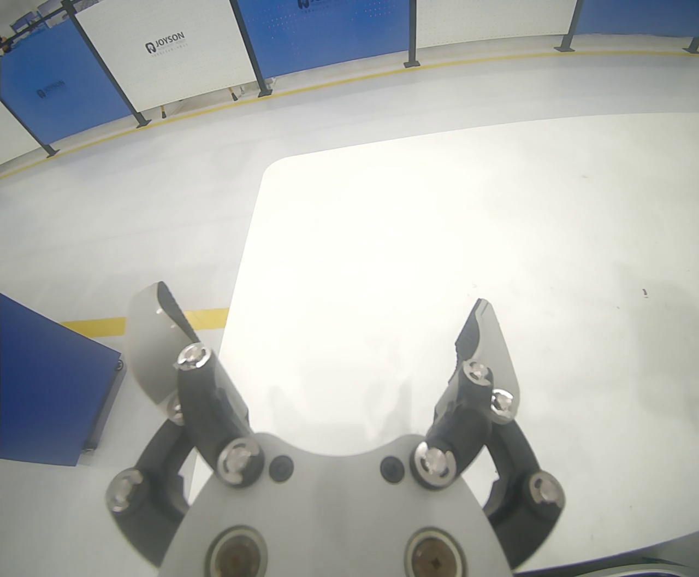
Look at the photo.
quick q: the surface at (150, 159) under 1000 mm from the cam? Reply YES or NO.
NO
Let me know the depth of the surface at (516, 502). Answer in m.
The camera is 0.064 m from the surface at (516, 502).
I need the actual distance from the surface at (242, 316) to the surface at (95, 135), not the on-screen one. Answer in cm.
About 463.4 cm, straight-line.
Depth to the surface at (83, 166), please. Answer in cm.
Close to 265.5 cm.
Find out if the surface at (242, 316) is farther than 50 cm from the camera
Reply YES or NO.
NO
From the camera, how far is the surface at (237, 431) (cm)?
It's 7.1 cm away.
